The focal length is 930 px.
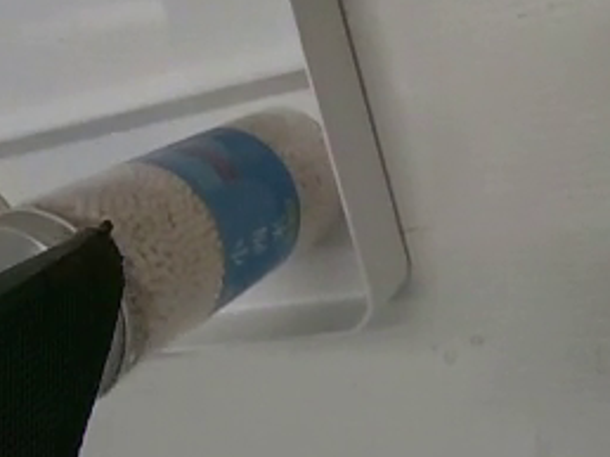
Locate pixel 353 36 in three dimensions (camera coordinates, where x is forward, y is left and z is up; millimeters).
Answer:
(362, -19, 76)

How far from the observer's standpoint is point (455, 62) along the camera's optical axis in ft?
1.132

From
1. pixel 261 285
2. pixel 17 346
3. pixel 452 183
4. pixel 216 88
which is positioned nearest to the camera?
pixel 17 346

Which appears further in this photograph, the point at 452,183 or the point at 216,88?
the point at 216,88

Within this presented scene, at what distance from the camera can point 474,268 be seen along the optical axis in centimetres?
36.9

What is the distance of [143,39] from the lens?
0.405 meters

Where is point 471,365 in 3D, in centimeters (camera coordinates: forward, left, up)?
(38.3, -6.9, -5.6)

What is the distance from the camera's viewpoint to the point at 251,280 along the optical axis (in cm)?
33.1

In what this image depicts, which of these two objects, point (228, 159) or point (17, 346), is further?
point (228, 159)

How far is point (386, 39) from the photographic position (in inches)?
14.01

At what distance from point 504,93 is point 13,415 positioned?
0.837 feet

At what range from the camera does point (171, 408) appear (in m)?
0.474

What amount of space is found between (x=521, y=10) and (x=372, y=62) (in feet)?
0.213

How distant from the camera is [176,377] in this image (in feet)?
1.530

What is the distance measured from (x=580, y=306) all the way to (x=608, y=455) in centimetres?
6.4

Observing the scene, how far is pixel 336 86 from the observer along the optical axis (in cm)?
35.0

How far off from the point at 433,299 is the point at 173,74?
0.146m

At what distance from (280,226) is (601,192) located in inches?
4.66

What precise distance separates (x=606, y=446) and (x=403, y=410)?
0.290 ft

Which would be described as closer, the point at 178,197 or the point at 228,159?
the point at 178,197

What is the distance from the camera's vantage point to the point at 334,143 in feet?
1.131

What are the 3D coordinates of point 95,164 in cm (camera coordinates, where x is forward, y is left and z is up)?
(44.1, 9.5, 3.0)

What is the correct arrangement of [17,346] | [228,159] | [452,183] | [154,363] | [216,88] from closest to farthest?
[17,346] → [228,159] → [452,183] → [216,88] → [154,363]
